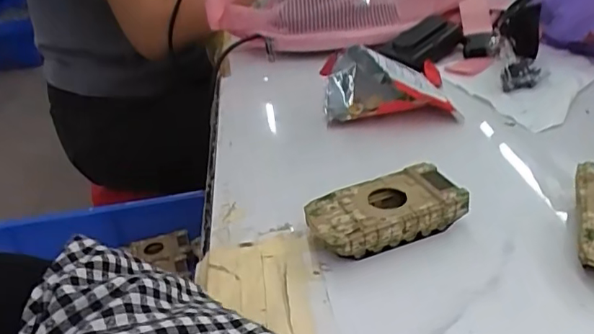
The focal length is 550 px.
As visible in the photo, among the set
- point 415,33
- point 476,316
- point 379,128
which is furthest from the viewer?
point 415,33

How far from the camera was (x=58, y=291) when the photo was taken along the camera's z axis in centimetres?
23.9

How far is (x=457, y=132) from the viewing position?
46.1 cm

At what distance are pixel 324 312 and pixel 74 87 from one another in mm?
767

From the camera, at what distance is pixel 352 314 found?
295 millimetres

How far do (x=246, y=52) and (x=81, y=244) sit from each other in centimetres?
42.3

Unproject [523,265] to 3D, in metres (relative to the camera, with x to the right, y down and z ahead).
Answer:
(0.134, 0.059, 0.323)

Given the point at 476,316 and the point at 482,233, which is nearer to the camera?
the point at 476,316

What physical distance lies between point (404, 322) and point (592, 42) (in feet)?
1.366

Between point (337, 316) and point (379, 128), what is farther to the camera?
point (379, 128)

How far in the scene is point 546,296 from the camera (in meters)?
0.302

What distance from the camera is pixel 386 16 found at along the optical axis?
67.3 cm

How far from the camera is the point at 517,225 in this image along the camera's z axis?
351 millimetres

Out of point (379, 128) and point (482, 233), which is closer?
point (482, 233)

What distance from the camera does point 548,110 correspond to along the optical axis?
46.8cm

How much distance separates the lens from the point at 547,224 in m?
0.350

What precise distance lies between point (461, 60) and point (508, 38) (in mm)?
55

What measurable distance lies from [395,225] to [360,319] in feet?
0.207

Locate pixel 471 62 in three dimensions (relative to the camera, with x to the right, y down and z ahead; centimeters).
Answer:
(18.6, -11.2, 58.2)

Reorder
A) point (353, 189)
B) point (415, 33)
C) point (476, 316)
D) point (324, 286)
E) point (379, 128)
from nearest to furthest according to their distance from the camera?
point (476, 316) < point (324, 286) < point (353, 189) < point (379, 128) < point (415, 33)

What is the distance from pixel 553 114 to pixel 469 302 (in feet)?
0.776

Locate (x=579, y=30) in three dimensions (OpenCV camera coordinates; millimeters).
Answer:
(286, -138, 552)

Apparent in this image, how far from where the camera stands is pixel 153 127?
0.886m
